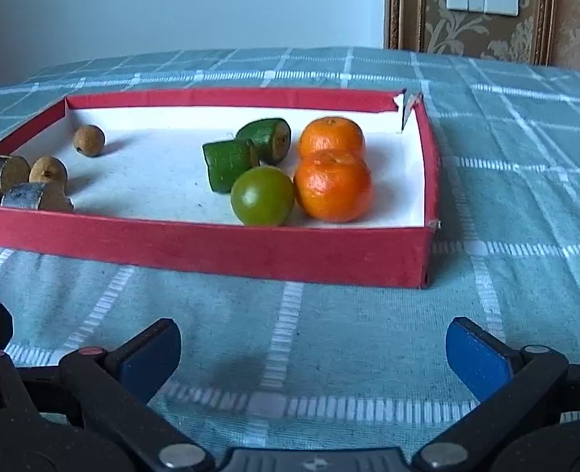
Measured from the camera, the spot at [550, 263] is 21.1 centimeters away.
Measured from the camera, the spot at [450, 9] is 77.8 centimeters away.
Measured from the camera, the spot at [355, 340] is 18.1 centimeters away.
